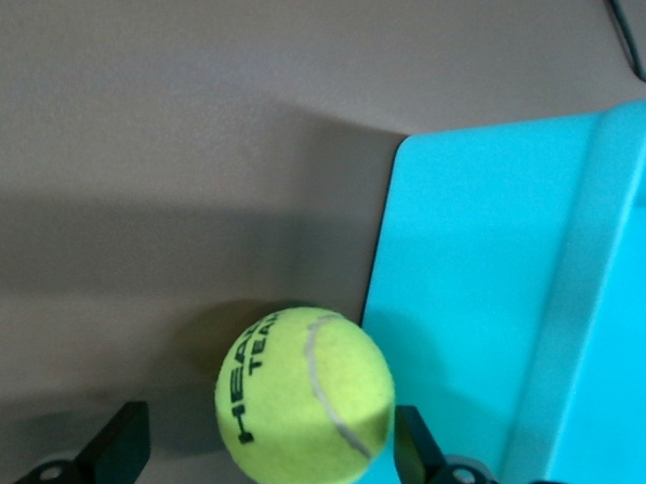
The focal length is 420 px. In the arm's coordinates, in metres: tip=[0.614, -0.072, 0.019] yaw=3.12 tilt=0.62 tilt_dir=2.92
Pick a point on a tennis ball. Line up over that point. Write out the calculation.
Tennis ball: at (304, 401)
Going straight down, the gripper lands at: (274, 414)
Gap right in the picture ≈ -0.006 m, after correcting for the viewing angle (in raw pixels, the point is right of the landing spot)
Gap up in the picture ≈ 0.022 m
Picture right, in the arm's axes = (cos(yaw), sin(yaw)) = (cos(3.12), sin(3.12)) = (-1.000, 0.022)
Picture up, in the arm's axes = (-sin(yaw), cos(yaw)) = (-0.022, -1.000)
Move = gap right · picture right + gap up · picture up = -0.006 · (-1.000, 0.022) + 0.022 · (-0.022, -1.000) = (0.006, -0.022) m
Goal = tip + move = (0.614, -0.072) + (0.006, -0.022) = (0.620, -0.094) m
Distance to move = √(0.006² + (-0.022)²) = 0.023 m
Lined up already (within 0.02 m)? 0.023 ≥ 0.02, so no
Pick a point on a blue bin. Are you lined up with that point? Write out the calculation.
Blue bin: at (495, 271)
Going straight down, the gripper lands at: (274, 414)
Gap right in the picture ≈ 0.070 m
Gap up in the picture ≈ 0.057 m
Picture right, in the arm's axes = (cos(yaw), sin(yaw)) = (cos(3.12), sin(3.12)) = (-1.000, 0.022)
Picture up, in the arm's axes = (-sin(yaw), cos(yaw)) = (-0.022, -1.000)
Move = gap right · picture right + gap up · picture up = 0.070 · (-1.000, 0.022) + 0.057 · (-0.022, -1.000) = (-0.071, -0.055) m
Goal = tip + move = (0.614, -0.072) + (-0.071, -0.055) = (0.543, -0.127) m
Distance to move = √((-0.071)² + (-0.055)²) = 0.090 m
Lined up (within 0.02 m)? 0.090 ≥ 0.02, so no
